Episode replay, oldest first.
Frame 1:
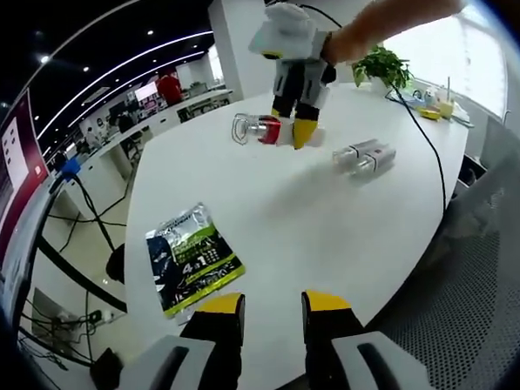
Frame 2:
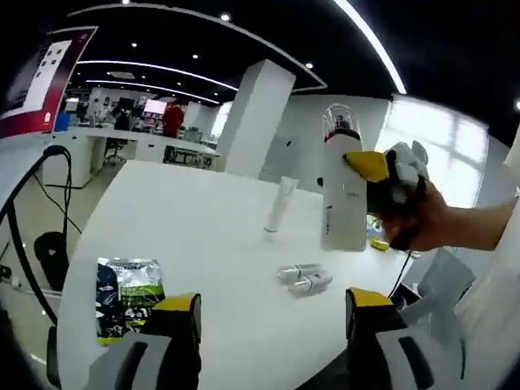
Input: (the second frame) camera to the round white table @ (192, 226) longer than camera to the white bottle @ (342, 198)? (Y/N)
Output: Y
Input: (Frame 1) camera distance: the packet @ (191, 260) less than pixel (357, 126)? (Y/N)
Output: Y
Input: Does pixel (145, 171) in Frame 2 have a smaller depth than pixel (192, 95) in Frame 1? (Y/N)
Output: Y
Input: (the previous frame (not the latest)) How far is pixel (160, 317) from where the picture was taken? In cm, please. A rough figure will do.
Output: 16
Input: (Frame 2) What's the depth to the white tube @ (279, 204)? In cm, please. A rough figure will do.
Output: 49
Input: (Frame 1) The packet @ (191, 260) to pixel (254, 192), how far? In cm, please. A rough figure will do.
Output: 15
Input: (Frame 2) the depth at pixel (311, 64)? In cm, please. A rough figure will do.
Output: 251
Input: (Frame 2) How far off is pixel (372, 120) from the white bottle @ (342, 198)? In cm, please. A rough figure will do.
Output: 311
